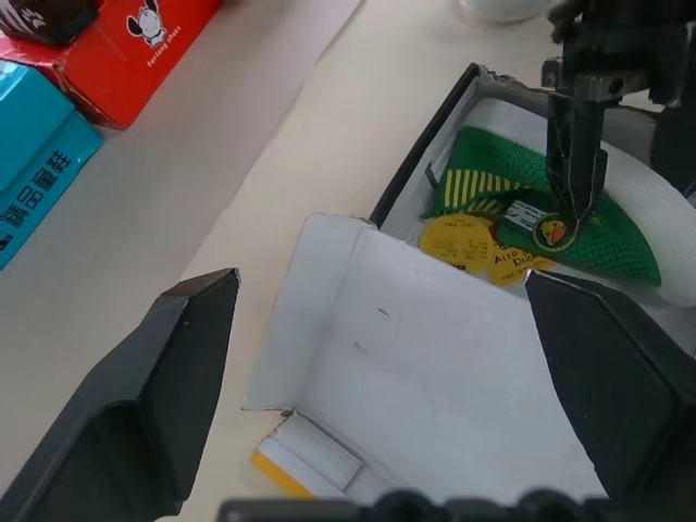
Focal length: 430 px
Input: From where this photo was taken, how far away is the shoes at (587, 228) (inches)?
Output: About 9.4 in
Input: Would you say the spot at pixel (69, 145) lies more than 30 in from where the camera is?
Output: No
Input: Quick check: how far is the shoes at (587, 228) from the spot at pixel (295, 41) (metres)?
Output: About 0.299 m
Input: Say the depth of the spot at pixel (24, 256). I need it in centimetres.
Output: About 36.7 cm
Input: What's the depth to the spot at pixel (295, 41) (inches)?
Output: About 15.3 in
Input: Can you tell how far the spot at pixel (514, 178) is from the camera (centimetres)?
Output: About 25.4 cm
